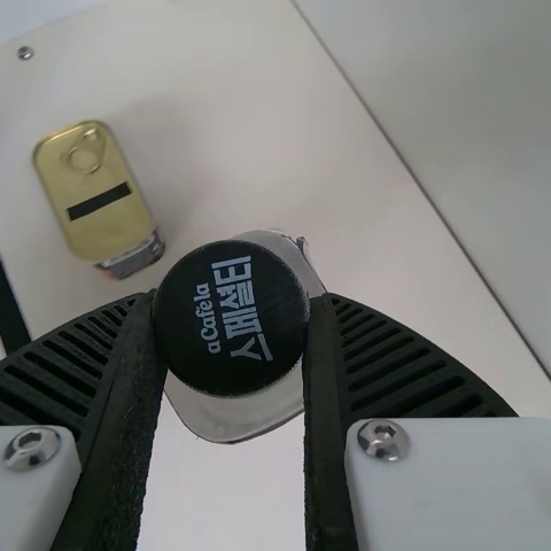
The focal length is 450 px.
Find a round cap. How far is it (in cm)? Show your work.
Position in the image: (232, 310)
Edge pixels: (196, 249), (265, 387)
Size in pixels = √((265 − 196)² + (387 − 249)²) = 154 px
Real size ≈ 3.7 cm
Distance = focal length × real size ÷ size in pixels = 450 × 3.7 ÷ 154 = 10.8 cm
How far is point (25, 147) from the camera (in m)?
0.349
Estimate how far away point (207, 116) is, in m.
0.356
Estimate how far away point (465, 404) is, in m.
0.078
